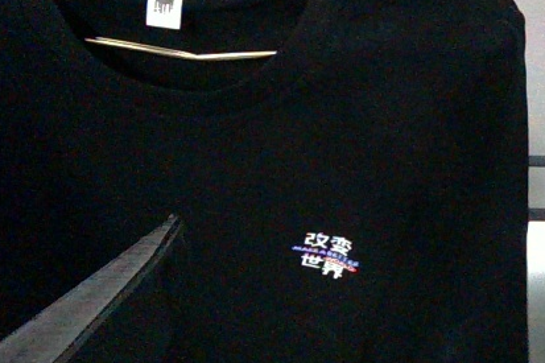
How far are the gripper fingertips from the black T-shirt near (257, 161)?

Close to 7.8 inches.

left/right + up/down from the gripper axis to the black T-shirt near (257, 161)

Move 2.3 inches left and 3.5 inches down.

